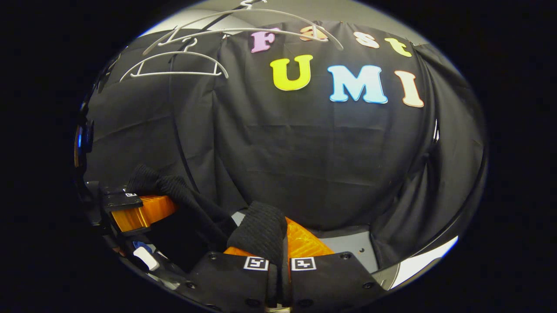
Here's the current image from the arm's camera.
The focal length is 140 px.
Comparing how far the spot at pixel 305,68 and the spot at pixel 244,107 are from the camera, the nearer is the spot at pixel 305,68.
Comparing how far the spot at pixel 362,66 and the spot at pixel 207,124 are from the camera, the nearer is the spot at pixel 362,66.
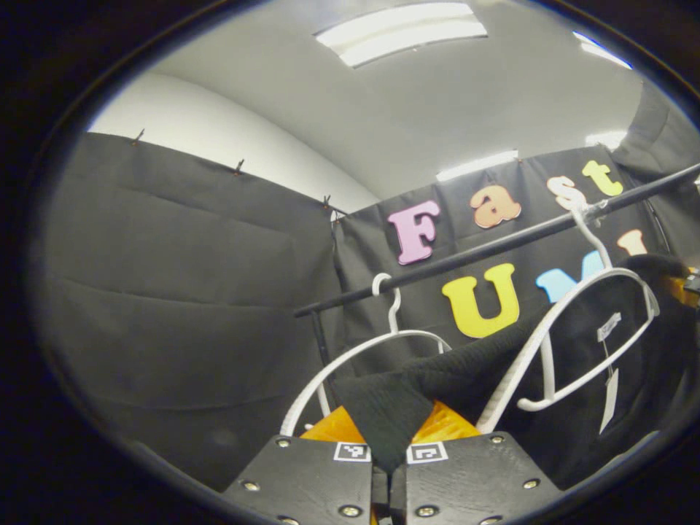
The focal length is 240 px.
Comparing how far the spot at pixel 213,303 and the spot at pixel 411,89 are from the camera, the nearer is the spot at pixel 213,303.
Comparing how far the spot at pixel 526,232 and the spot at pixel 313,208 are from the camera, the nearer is the spot at pixel 526,232.
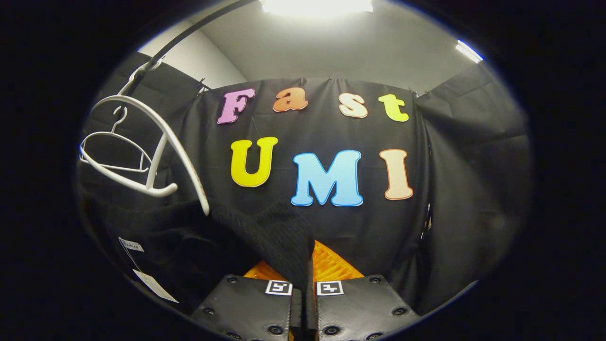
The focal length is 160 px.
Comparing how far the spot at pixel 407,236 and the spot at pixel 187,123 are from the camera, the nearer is the spot at pixel 407,236.
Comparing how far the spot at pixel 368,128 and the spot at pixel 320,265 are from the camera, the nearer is the spot at pixel 320,265.
